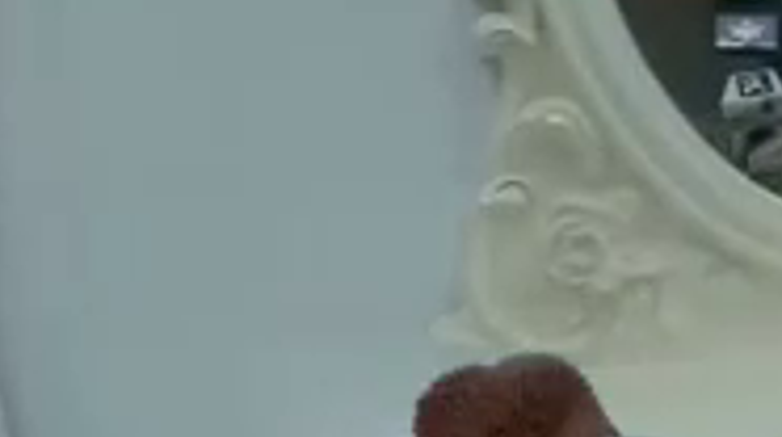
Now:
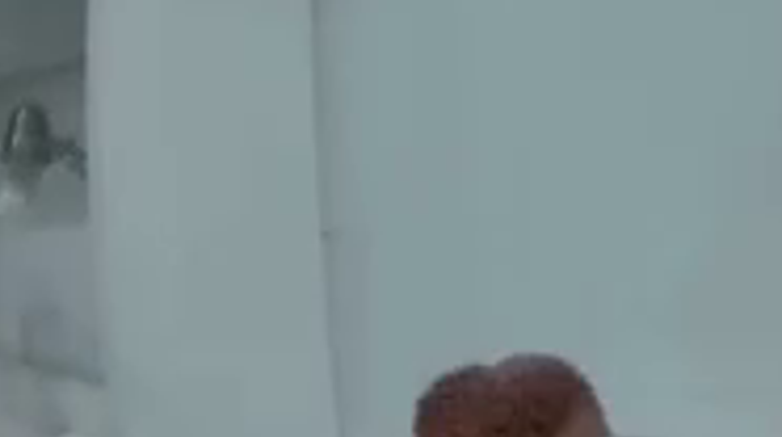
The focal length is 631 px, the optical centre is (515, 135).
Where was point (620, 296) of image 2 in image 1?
[206, 233]
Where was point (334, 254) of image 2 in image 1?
out of view
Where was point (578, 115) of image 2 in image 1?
[166, 60]
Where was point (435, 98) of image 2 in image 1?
[51, 46]
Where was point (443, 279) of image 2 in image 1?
[62, 219]
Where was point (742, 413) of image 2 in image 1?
[320, 345]
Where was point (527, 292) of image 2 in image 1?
[130, 230]
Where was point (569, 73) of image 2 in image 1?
[159, 20]
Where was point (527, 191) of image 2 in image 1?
[125, 134]
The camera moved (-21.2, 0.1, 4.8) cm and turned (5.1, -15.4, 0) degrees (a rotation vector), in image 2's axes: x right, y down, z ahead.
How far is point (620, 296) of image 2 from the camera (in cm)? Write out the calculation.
Match in image 1: (206, 233)
Lens distortion: too large to triangulate
Estimated depth ~ 51.7 cm
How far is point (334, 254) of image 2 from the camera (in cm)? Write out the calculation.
Match in image 1: out of view, so can't triangulate
Estimated depth ~ 60.3 cm
